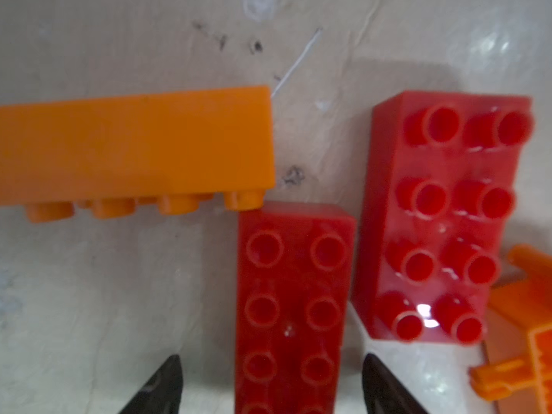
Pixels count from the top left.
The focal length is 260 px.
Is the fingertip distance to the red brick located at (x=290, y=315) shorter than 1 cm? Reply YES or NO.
NO
